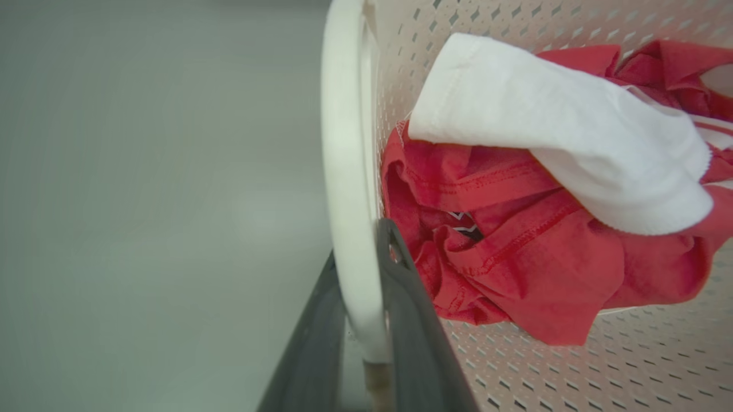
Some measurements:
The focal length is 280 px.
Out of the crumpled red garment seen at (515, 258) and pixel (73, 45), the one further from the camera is pixel (73, 45).
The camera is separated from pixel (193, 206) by 299 mm.
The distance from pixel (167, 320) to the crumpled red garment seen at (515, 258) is 329 mm.
